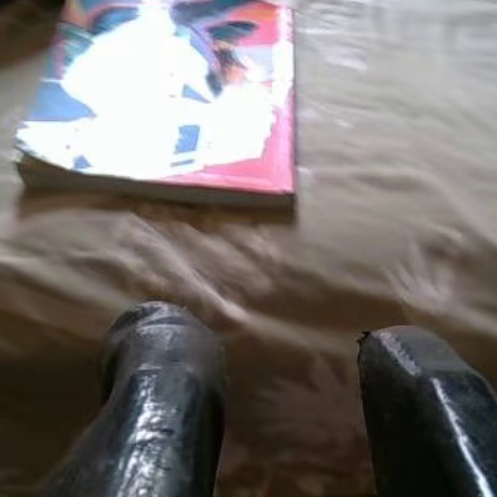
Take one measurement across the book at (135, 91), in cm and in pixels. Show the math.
Physical size ≈ 15.9 cm
Opposite edges: (37, 89), (293, 96)
Apparent size = √((293 − 37)² + (96 − 89)²) = 256 px
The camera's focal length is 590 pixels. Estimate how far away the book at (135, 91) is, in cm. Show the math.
Distance from the camera = focal length × physical size / apparent size = 590 × 15.9 / 256 = 36.6 cm
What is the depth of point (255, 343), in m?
0.313
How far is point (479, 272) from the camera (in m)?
0.329
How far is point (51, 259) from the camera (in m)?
0.302
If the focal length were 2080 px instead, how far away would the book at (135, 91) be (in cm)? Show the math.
Distance from the camera = focal length × physical size / apparent size = 2080 × 15.9 / 256 = 129.2 cm
